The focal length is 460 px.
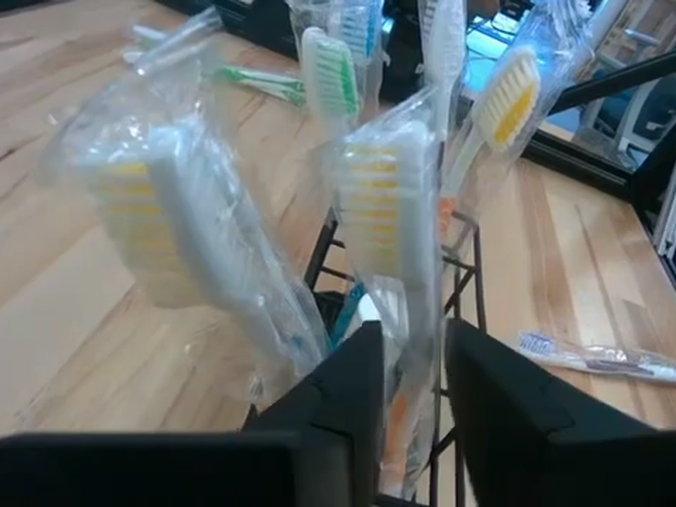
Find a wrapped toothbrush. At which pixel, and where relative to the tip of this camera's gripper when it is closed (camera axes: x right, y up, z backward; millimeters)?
(380,197), offset (-10, 33, 5)

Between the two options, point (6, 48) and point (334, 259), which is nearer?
point (334, 259)

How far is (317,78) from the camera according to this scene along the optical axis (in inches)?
5.84

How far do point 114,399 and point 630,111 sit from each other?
7.734ft

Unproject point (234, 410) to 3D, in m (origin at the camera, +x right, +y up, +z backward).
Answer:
(-0.051, -0.079, -0.232)

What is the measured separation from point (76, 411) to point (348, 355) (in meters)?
0.183

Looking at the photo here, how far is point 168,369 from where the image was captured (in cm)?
23.9

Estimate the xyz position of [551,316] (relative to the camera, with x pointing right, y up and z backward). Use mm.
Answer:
(176, -52, -361)

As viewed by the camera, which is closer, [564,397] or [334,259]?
[564,397]

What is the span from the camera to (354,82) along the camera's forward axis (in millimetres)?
152

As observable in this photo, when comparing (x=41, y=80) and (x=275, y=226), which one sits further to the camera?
(x=41, y=80)

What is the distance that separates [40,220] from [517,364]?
298mm

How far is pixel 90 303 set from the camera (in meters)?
0.254

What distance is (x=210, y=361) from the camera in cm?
24.9

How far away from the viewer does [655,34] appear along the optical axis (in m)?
3.291

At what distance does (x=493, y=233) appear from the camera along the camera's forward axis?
0.428m

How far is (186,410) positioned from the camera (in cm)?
22.6

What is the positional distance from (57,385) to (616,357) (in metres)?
0.371
